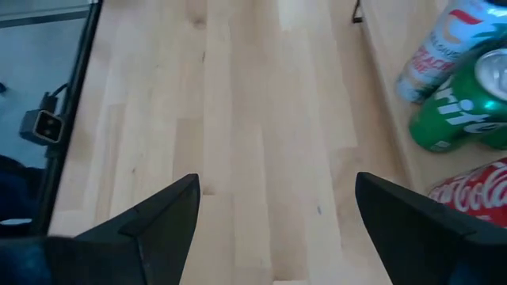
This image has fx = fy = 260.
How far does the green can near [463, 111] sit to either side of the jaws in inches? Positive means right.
7.3
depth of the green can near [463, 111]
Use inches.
9.4
